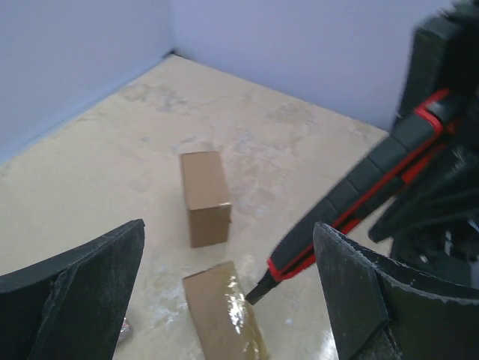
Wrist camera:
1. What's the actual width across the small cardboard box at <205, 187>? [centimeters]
6.1
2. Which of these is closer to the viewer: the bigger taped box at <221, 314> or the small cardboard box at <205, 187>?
bigger taped box
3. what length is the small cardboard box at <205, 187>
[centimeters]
14.6
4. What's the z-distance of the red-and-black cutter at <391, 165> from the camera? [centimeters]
15.7
